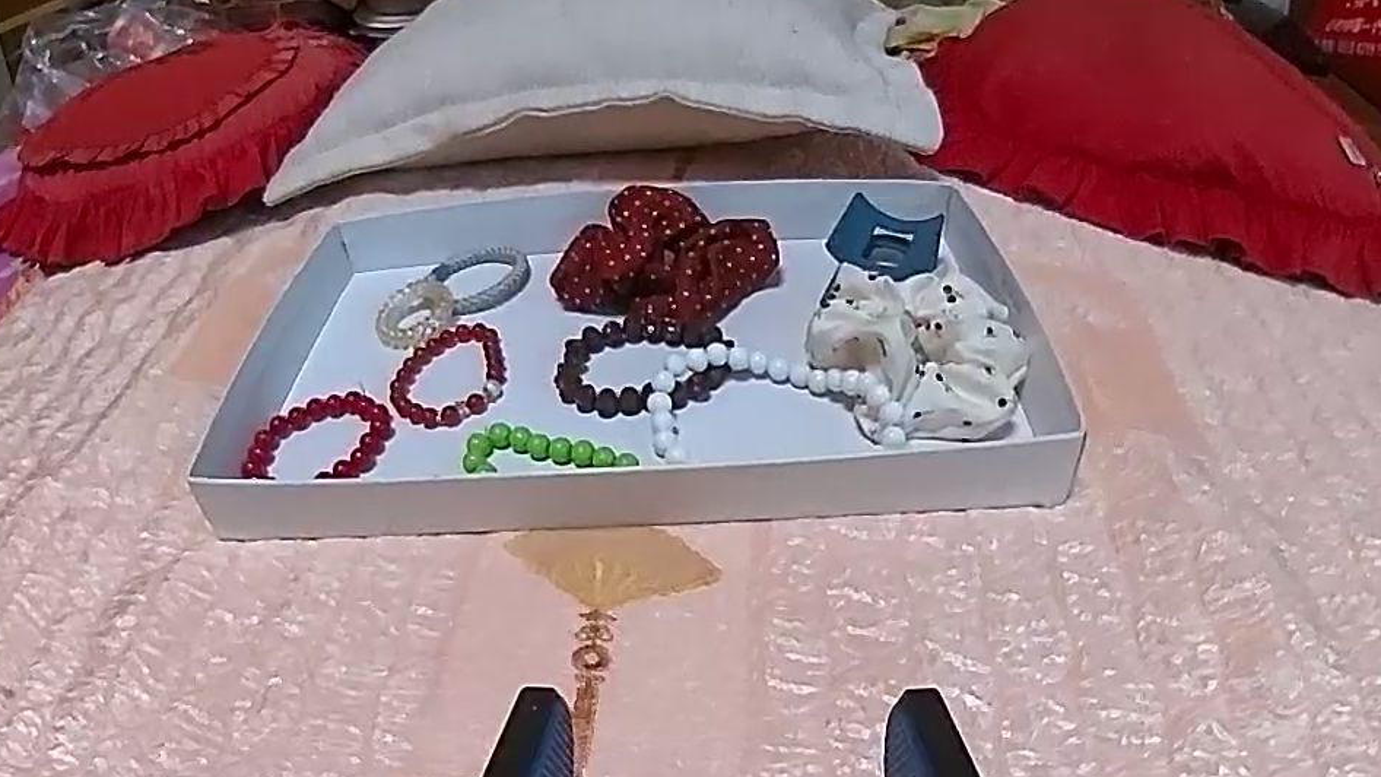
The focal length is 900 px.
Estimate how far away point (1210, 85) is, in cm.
46.7
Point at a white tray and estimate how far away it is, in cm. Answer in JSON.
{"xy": [356, 506], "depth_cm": 30.8}
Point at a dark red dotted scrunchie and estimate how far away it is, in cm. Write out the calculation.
Pixel: (663, 262)
Endpoints: (576, 236), (749, 296)
Span in pixels = sqrt((749 - 576)**2 + (296 - 236)**2) = 183 px
Real span ~ 8.6 cm
Distance = focal length * real span / span in pixels = 900 * 8.6 / 183 = 42.3 cm
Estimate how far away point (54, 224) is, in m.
0.509
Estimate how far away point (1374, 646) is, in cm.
25.9
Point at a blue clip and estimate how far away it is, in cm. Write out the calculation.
Pixel: (889, 247)
Endpoints: (834, 226), (939, 251)
Span in pixels = sqrt((939 - 834)**2 + (251 - 226)**2) = 108 px
Real span ~ 5.1 cm
Distance = focal length * real span / span in pixels = 900 * 5.1 / 108 = 42.5 cm
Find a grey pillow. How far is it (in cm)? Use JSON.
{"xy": [619, 50], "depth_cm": 48.1}
